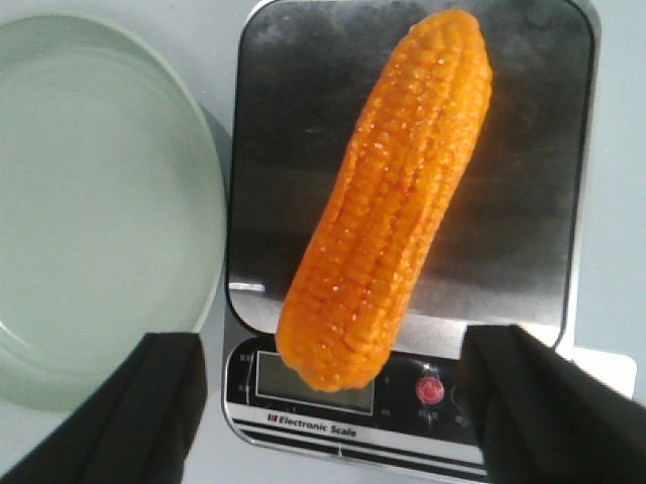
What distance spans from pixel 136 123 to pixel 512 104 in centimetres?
18.0

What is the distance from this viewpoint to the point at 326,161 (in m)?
0.203

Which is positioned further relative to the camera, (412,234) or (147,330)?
(147,330)

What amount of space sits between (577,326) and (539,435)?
0.154m

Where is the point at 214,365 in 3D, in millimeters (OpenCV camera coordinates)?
(-55, 71, 261)

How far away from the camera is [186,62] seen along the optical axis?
0.255m

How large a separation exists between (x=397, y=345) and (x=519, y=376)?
109 mm

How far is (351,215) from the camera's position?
166 mm

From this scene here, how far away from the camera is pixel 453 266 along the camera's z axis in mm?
193

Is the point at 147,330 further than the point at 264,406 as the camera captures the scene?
Yes

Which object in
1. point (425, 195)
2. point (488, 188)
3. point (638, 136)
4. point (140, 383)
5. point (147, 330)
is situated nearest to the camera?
point (140, 383)

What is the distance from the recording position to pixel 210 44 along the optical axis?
9.89 inches

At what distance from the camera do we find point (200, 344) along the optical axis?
0.355 feet

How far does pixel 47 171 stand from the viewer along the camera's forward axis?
0.892 ft

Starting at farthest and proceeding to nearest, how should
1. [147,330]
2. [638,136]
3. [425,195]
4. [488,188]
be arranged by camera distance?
[147,330] → [638,136] → [488,188] → [425,195]

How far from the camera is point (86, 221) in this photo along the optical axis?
0.878 ft

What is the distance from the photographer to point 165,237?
25.6 centimetres

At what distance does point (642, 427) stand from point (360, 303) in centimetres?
9.5

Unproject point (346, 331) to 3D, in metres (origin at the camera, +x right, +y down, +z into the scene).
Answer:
(0.009, 0.033, 0.164)

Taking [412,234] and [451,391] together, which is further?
[451,391]

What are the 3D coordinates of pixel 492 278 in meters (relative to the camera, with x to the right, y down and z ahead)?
(0.066, 0.019, 0.190)

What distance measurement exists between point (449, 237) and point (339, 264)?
5.2 centimetres

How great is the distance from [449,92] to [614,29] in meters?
0.104
